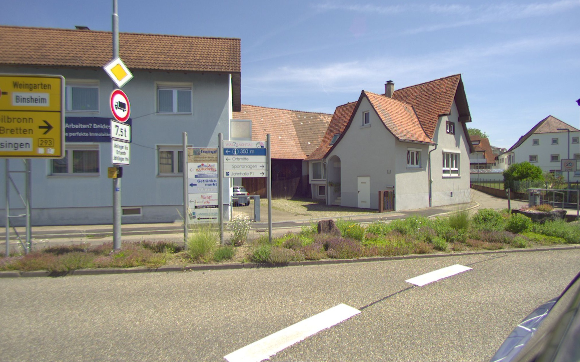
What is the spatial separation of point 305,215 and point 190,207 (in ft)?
37.7

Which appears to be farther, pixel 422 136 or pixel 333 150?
pixel 333 150

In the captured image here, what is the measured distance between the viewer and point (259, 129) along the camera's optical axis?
2865 centimetres

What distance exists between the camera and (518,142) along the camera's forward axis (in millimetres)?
75145

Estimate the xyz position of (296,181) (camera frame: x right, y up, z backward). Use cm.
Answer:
(99, -33, -2855)

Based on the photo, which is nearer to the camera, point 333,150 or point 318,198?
point 333,150

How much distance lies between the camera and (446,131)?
21.4 m

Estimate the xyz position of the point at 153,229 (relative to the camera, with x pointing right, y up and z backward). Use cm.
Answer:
(-511, -191, -1152)

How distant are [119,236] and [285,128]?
70.5ft

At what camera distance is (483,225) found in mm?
7288

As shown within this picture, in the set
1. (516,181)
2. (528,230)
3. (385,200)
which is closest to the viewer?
(528,230)

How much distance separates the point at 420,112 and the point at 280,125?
13452 millimetres

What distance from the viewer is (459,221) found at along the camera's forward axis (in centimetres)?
729

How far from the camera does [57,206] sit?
12.3 meters

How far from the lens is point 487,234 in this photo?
6.97 m

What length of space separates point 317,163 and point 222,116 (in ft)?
48.4

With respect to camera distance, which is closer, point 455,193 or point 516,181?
point 455,193

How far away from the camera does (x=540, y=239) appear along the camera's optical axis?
673 cm

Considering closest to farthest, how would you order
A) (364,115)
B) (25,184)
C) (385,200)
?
(25,184)
(385,200)
(364,115)

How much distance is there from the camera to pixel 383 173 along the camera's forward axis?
719 inches

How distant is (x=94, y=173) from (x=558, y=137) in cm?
7930

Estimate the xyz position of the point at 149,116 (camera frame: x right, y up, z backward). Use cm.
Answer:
(-583, 252, -1278)

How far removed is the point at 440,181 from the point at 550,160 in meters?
59.0
